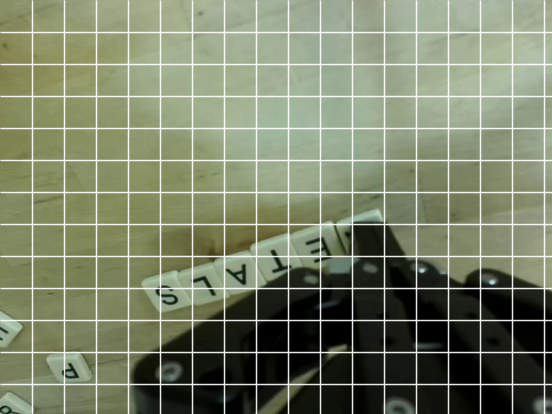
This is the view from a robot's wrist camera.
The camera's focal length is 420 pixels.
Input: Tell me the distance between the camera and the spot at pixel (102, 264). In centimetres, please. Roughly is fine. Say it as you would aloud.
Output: Twenty centimetres.
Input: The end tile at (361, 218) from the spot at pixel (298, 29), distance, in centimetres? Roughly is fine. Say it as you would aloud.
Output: Eight centimetres.
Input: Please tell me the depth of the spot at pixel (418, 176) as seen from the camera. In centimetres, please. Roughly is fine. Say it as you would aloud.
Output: Sixteen centimetres.
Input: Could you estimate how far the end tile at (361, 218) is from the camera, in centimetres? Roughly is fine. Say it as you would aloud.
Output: Seventeen centimetres.
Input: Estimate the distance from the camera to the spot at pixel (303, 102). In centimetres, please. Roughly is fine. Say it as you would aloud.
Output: Fifteen centimetres.
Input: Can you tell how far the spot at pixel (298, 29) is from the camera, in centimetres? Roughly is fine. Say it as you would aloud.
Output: Fourteen centimetres.
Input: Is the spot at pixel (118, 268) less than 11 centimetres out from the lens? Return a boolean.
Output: False
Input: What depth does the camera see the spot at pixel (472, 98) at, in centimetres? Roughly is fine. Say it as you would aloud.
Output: Fifteen centimetres.
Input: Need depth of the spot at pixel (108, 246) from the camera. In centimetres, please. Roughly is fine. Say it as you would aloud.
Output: Nineteen centimetres.
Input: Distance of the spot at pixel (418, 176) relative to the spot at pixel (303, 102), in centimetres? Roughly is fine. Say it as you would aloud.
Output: Five centimetres.
